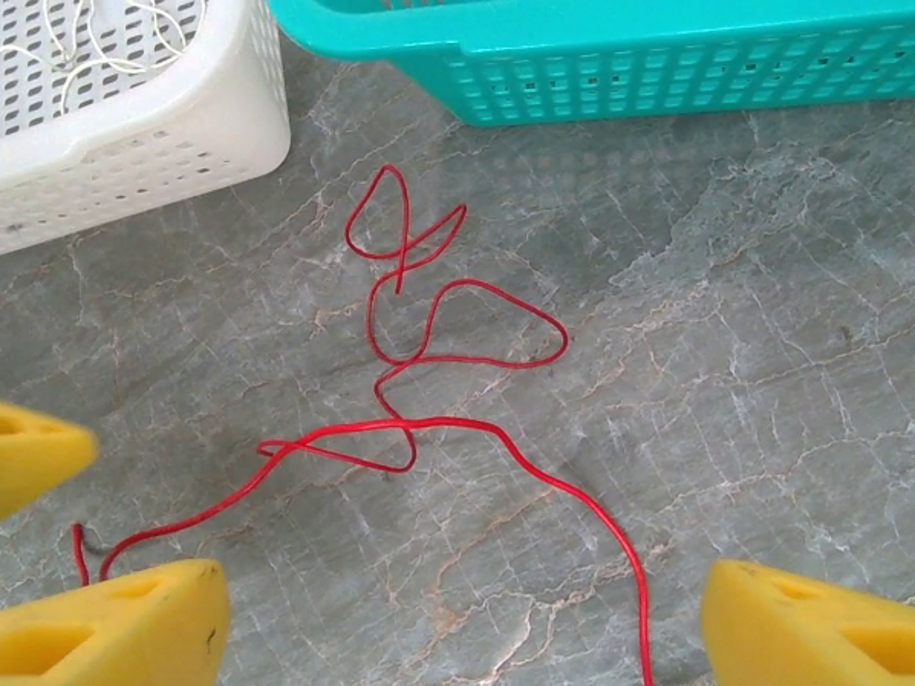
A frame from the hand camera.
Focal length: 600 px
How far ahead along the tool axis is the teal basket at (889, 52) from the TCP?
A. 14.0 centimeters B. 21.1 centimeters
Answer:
A.
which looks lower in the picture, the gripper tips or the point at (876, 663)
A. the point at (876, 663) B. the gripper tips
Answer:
A.
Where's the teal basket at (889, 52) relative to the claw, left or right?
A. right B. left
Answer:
A.
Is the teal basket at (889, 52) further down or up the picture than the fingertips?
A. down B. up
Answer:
B.
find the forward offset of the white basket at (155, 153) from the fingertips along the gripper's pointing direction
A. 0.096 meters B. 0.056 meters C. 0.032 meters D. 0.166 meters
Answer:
D.
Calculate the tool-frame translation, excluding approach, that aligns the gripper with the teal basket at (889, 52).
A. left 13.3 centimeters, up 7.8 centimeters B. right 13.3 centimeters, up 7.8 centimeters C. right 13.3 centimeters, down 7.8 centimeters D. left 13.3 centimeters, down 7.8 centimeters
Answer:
B.
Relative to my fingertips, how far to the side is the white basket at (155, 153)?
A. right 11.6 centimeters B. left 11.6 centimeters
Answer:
B.
